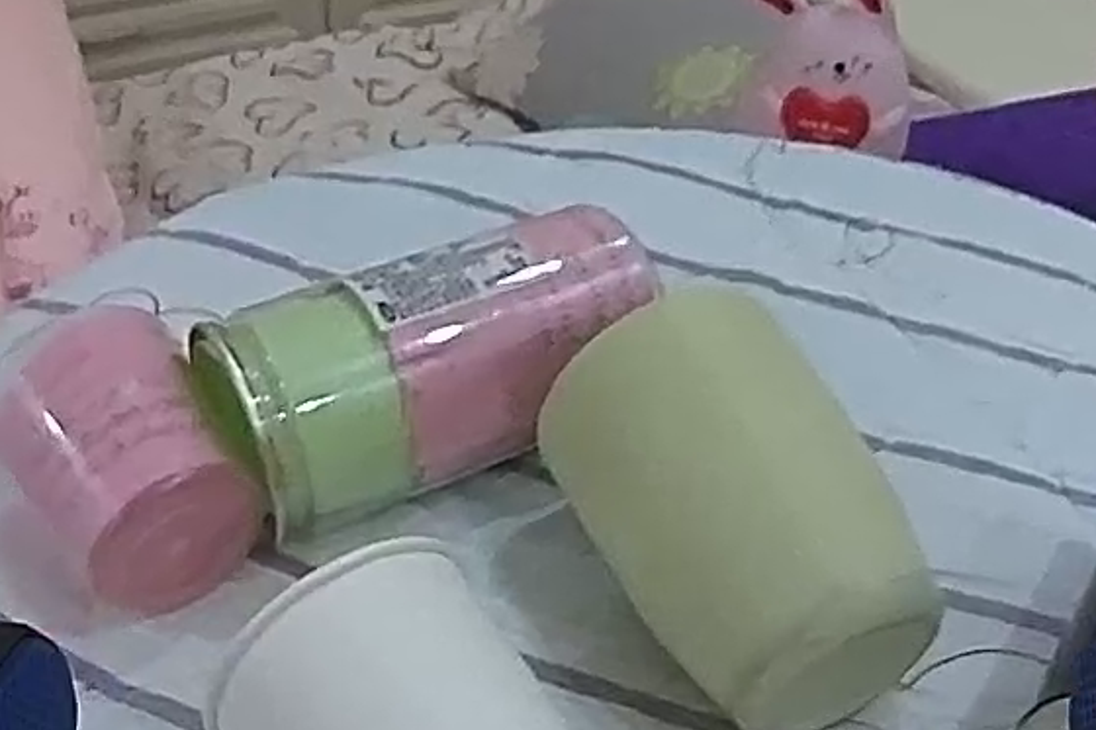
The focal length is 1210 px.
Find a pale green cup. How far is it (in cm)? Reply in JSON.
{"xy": [738, 501], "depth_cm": 28.4}
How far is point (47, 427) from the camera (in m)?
0.298
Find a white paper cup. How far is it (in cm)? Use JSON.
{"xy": [378, 705], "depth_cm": 22.9}
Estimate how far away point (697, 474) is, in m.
0.290
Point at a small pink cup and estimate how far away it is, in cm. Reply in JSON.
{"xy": [85, 413], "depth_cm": 30.0}
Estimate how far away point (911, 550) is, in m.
0.282
